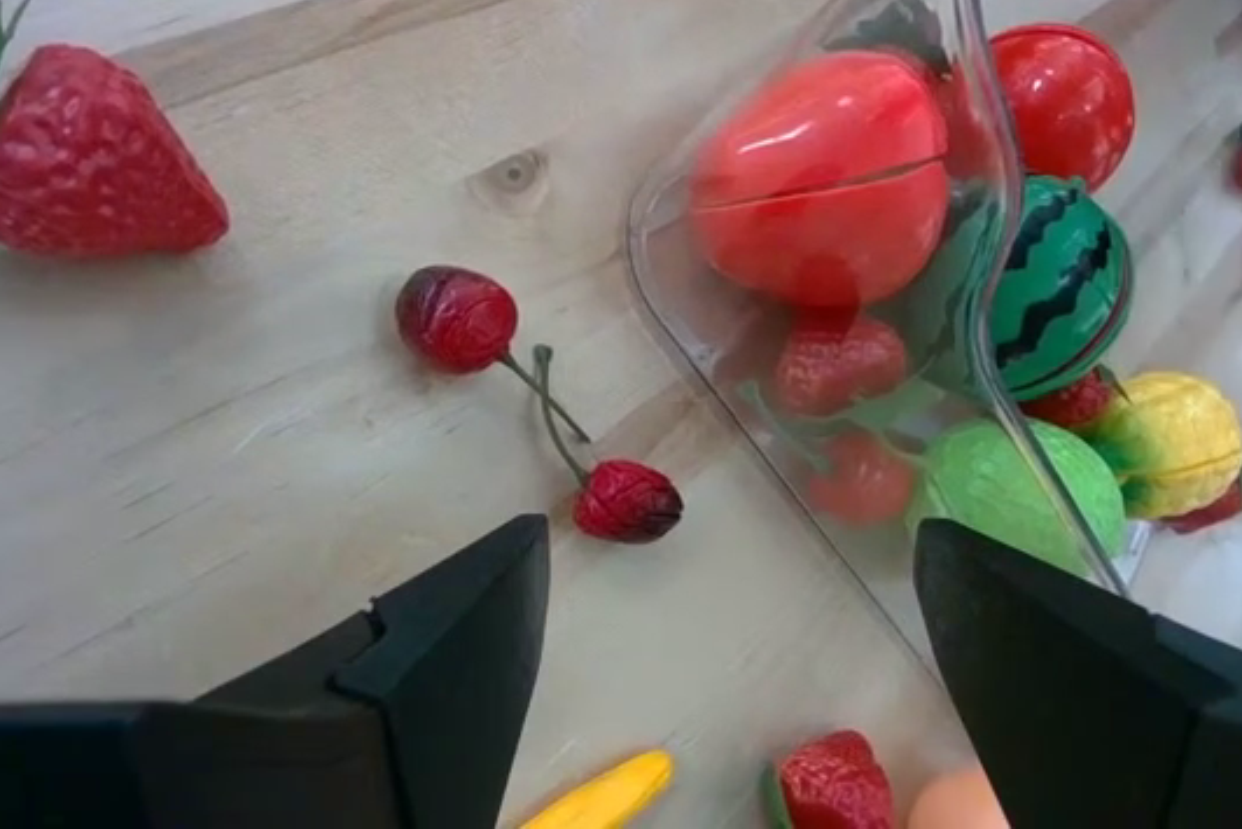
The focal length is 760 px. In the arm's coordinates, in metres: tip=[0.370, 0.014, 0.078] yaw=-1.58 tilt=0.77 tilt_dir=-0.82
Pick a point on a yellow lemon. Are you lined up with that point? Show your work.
Yellow lemon: at (1168, 437)
Where the gripper would land if lowered vertically: (531, 543)
Offset right in the image ~ 0.192 m
Offset up in the image ~ 0.032 m
Image right, in the arm's axes = (cos(yaw), sin(yaw)) = (cos(-1.58), sin(-1.58)) = (-0.009, -1.000)
Image up, in the arm's axes = (-sin(yaw), cos(yaw)) = (1.000, -0.009)
Move = offset right * image right + offset up * image up = 0.192 * (-0.009, -1.000) + 0.032 * (1.000, -0.009) = (0.030, -0.192) m
Goal = tip + move = (0.370, 0.014) + (0.030, -0.192) = (0.400, -0.178) m
Distance to move = sqrt(0.030**2 + (-0.192)**2) = 0.194 m
Lined up (within 0.02 m)? 0.194 >= 0.02, so no
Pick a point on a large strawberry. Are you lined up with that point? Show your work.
Large strawberry: at (75, 159)
Where the gripper would land if lowered vertically: (531, 543)
Offset right in the image ~ -0.084 m
Offset up in the image ~ 0.055 m
Image right, in the arm's axes = (cos(yaw), sin(yaw)) = (cos(-1.58), sin(-1.58)) = (-0.009, -1.000)
Image up, in the arm's axes = (-sin(yaw), cos(yaw)) = (1.000, -0.009)
Move = offset right * image right + offset up * image up = -0.084 * (-0.009, -1.000) + 0.055 * (1.000, -0.009) = (0.056, 0.084) m
Goal = tip + move = (0.370, 0.014) + (0.056, 0.084) = (0.426, 0.098) m
Distance to move = sqrt(0.056**2 + 0.084**2) = 0.101 m
Lined up (within 0.02 m)? 0.101 >= 0.02, so no
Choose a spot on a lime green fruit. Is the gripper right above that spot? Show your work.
Lime green fruit: at (1012, 493)
Where the gripper would land if lowered vertically: (531, 543)
Offset right in the image ~ 0.107 m
Offset up in the image ~ 0.012 m
Image right, in the arm's axes = (cos(yaw), sin(yaw)) = (cos(-1.58), sin(-1.58)) = (-0.009, -1.000)
Image up, in the arm's axes = (-sin(yaw), cos(yaw)) = (1.000, -0.009)
Move = offset right * image right + offset up * image up = 0.107 * (-0.009, -1.000) + 0.012 * (1.000, -0.009) = (0.011, -0.107) m
Goal = tip + move = (0.370, 0.014) + (0.011, -0.107) = (0.381, -0.093) m
Distance to move = sqrt(0.011**2 + (-0.107)**2) = 0.108 m
Lined up (within 0.02 m)? 0.108 >= 0.02, so no
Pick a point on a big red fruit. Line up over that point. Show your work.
Big red fruit: at (822, 178)
Where the gripper would land if lowered vertically: (531, 543)
Offset right in the image ~ 0.039 m
Offset up in the image ~ 0.075 m
Image right, in the arm's axes = (cos(yaw), sin(yaw)) = (cos(-1.58), sin(-1.58)) = (-0.009, -1.000)
Image up, in the arm's axes = (-sin(yaw), cos(yaw)) = (1.000, -0.009)
Move = offset right * image right + offset up * image up = 0.039 * (-0.009, -1.000) + 0.075 * (1.000, -0.009) = (0.075, -0.040) m
Goal = tip + move = (0.370, 0.014) + (0.075, -0.040) = (0.445, -0.026) m
Distance to move = sqrt(0.075**2 + (-0.040)**2) = 0.085 m
Lined up before the move (within 0.02 m)? 0.085 >= 0.02, so no
